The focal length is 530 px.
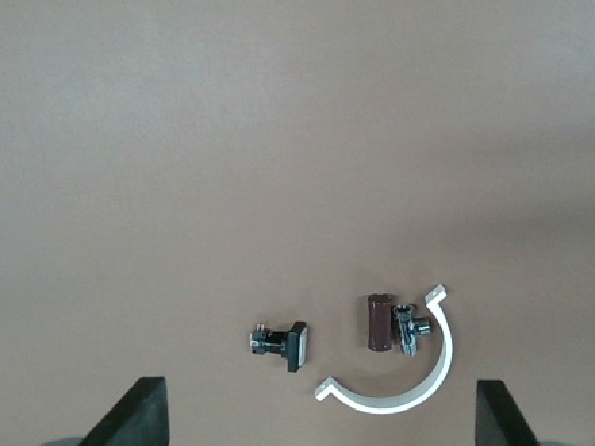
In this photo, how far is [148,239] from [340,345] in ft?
0.837

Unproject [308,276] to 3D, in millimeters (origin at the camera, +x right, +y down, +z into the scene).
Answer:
(15, 62, 613)

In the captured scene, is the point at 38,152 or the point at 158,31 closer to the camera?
the point at 158,31

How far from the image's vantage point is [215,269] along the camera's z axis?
62.2cm

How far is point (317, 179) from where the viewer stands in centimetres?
58.8

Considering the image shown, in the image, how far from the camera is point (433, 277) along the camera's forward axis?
60.0 centimetres

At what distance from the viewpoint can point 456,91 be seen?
0.553 metres

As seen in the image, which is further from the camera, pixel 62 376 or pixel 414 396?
pixel 62 376

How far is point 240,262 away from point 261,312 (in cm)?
6.5

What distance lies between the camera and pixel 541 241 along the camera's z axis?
0.579 metres

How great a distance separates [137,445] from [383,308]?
474 mm

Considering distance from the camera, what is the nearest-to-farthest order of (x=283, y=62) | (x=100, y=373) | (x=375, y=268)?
(x=283, y=62)
(x=375, y=268)
(x=100, y=373)

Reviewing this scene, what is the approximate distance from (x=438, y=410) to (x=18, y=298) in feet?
1.706

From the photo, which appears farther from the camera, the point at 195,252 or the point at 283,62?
the point at 195,252

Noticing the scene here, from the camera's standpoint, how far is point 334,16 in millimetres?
549

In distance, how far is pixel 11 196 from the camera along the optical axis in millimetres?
625

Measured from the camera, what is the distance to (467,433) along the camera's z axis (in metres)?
0.639

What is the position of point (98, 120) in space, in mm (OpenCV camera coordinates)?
(-217, -112, 597)

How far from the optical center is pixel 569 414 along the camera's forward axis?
2.041 ft

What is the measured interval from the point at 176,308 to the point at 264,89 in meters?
0.275

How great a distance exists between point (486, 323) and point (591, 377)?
153 mm

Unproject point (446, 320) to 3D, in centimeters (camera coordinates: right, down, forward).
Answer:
(17.8, 11.7, 61.0)

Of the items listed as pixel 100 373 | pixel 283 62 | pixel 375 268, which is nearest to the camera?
pixel 283 62
